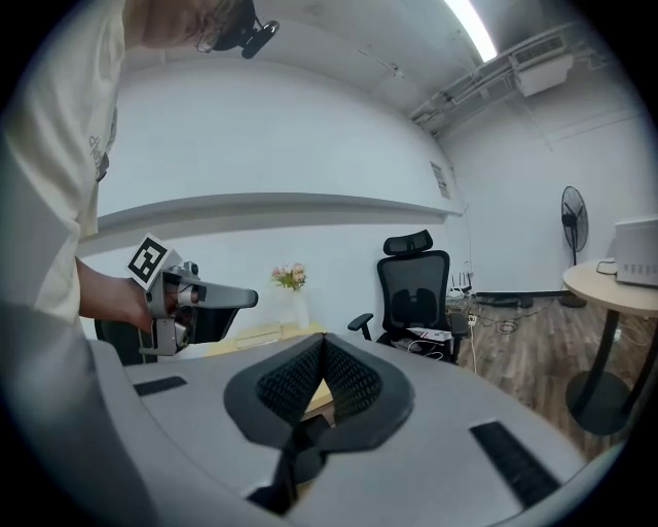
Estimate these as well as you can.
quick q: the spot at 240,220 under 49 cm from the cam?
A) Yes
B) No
B)
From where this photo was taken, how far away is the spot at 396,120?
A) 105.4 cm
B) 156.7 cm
B)
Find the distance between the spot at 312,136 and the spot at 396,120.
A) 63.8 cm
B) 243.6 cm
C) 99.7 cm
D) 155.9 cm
D)
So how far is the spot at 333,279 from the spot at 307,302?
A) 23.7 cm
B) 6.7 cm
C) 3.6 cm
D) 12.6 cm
A)
